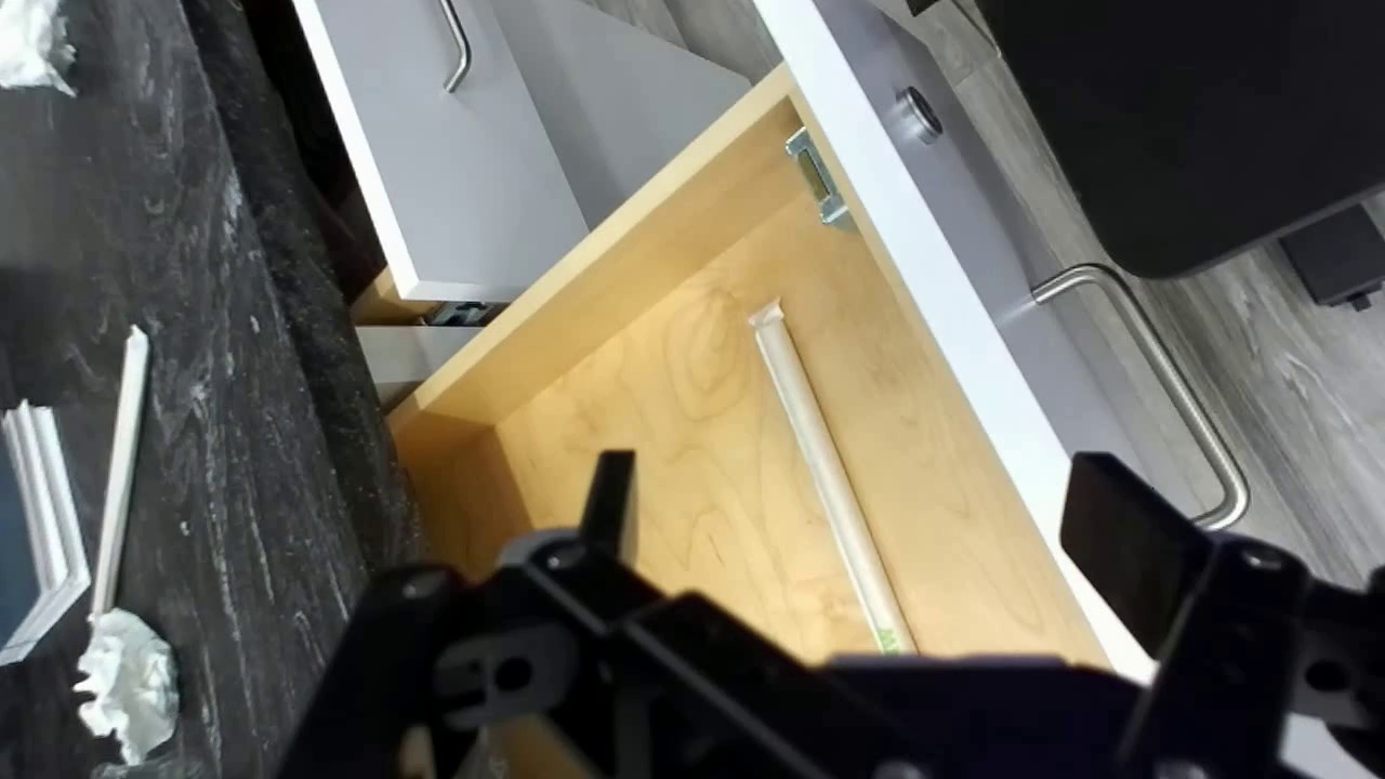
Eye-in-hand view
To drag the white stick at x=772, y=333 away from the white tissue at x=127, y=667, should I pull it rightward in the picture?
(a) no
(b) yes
b
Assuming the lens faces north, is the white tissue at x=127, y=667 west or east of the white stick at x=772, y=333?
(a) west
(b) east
a
